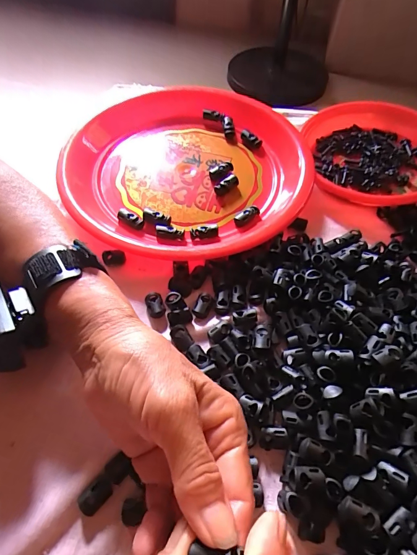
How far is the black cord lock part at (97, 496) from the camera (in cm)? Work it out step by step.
Endpoints: (110, 480), (80, 510)
Actual size ~ 2.7 cm
Size in the image = sqrt((110 - 80)**2 + (510 - 480)**2) = 42 px
Focal length ~ 350 px
Distance from the camera = focal length * actual size / size in the image = 350 * 2.7 / 42 = 22.5 cm
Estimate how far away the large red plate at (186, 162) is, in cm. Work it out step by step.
Endpoints: (57, 173), (315, 173)
Actual size ~ 27.5 cm
Size in the image = 315 - 57 = 258 px
Distance from the camera = focal length * actual size / size in the image = 350 * 27.5 / 258 = 37.3 cm
